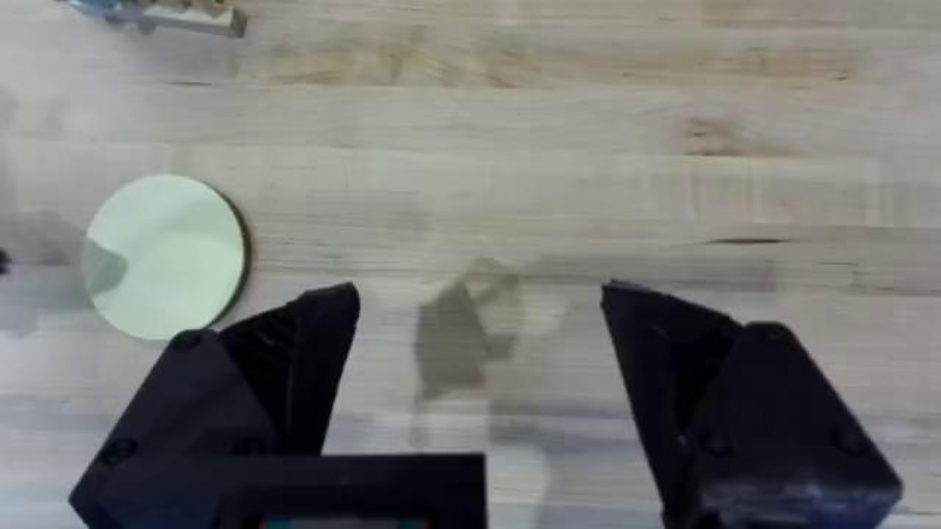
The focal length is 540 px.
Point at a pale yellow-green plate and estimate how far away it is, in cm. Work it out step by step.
Pixel: (165, 240)
Edge pixels: (83, 257), (246, 257)
Span in the image = 246 - 83 = 163 px
Actual span ≈ 12.0 cm
Depth = focal length * actual span / span in the image = 540 * 12.0 / 163 = 39.8 cm
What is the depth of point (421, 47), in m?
0.384
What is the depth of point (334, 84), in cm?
38.5
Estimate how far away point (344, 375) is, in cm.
36.7
